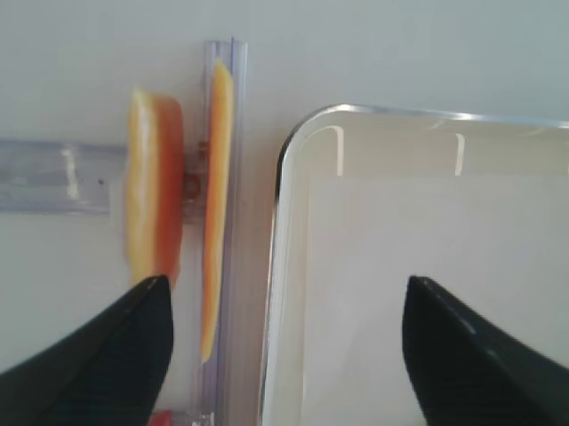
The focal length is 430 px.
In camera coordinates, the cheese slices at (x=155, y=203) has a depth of 128 millimeters.
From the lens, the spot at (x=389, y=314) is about 251 millimeters away.
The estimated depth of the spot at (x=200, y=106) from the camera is 209 millimeters.
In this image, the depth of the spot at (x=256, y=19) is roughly 203 millimeters.
